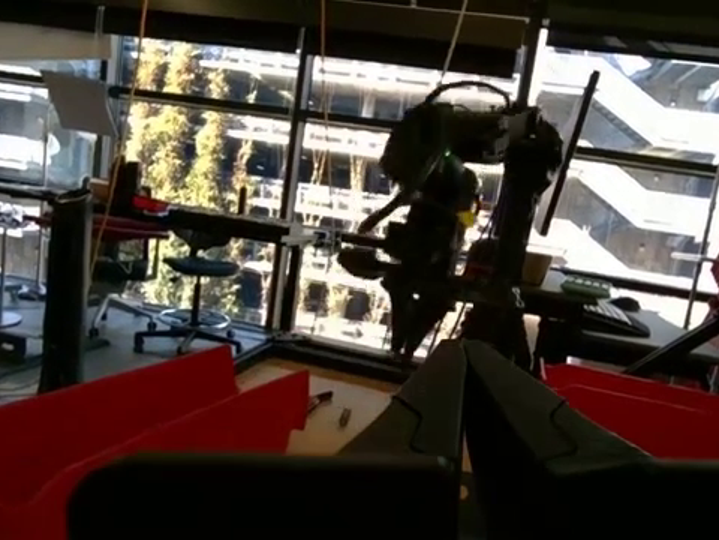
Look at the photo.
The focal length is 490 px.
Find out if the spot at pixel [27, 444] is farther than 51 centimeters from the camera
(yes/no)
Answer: no
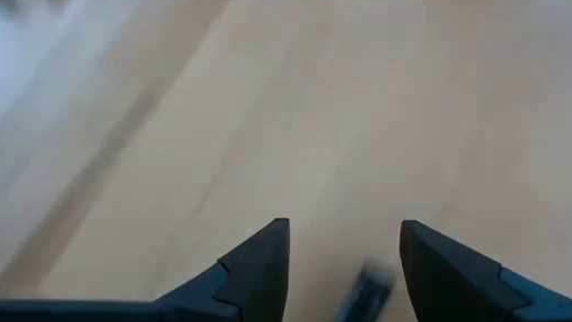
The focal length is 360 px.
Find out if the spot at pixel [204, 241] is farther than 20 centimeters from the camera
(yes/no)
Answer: no
